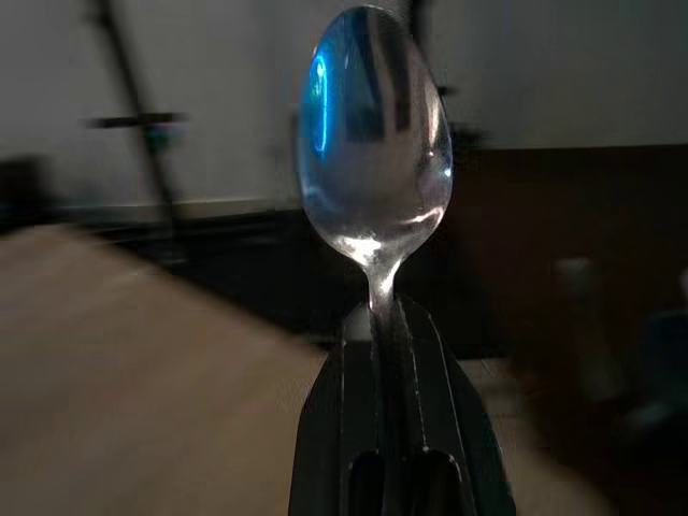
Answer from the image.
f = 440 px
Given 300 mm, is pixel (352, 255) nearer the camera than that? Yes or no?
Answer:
yes
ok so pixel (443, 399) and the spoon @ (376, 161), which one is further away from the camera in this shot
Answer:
the spoon @ (376, 161)
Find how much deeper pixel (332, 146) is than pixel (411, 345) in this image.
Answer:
36 mm
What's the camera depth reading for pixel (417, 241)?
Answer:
116 mm
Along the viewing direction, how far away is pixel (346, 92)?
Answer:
115 mm
